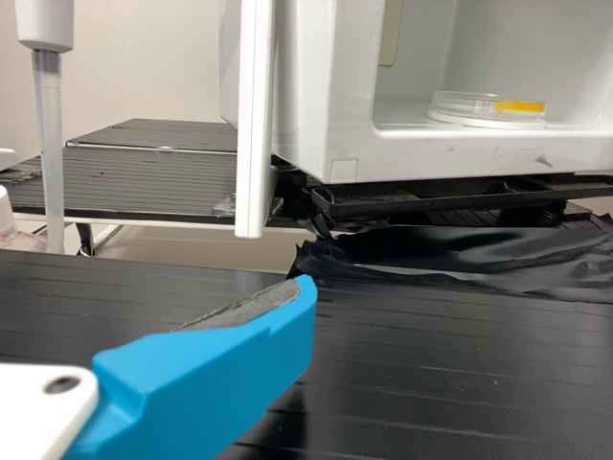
farther item, the spot at x=57, y=97 vs the spot at x=485, y=47 ... The spot at x=485, y=47
the spot at x=441, y=36 vs the spot at x=501, y=74 nearer ... The spot at x=501, y=74
distance camera to the spot at x=430, y=39 ... 53.7 cm
